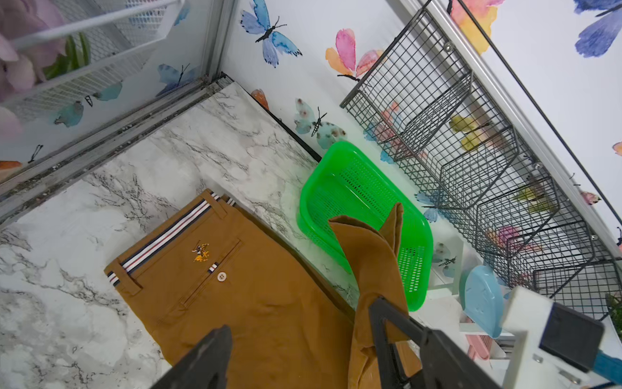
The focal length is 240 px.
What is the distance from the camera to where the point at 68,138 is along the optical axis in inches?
17.04

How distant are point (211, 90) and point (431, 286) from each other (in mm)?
759

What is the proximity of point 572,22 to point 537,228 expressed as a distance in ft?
1.21

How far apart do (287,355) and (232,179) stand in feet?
1.10

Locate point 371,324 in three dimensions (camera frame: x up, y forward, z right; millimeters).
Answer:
(-108, 205, 54)

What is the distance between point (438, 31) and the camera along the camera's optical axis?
0.35 m

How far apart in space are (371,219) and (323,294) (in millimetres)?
276

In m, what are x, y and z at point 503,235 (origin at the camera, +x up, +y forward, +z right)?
(-0.091, 0.539, 0.458)

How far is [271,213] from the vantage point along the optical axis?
53.3 cm

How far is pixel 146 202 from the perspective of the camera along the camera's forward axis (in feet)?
1.39

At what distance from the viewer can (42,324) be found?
31.8 centimetres

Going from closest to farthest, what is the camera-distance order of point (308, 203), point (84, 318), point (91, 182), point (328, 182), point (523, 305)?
1. point (523, 305)
2. point (84, 318)
3. point (91, 182)
4. point (308, 203)
5. point (328, 182)

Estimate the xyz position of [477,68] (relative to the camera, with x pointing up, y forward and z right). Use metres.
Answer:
(0.181, 0.359, 0.256)

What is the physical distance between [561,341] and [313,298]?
0.38 meters

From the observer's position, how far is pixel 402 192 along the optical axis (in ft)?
2.10

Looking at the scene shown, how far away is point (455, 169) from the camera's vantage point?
20.38 inches

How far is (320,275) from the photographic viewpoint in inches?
20.47

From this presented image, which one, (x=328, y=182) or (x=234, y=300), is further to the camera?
(x=328, y=182)

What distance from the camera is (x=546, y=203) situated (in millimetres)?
454

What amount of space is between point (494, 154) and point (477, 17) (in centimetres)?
22.9

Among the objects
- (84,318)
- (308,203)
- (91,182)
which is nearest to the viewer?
(84,318)

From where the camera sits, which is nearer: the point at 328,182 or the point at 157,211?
the point at 157,211

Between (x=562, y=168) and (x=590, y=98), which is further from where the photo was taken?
(x=562, y=168)
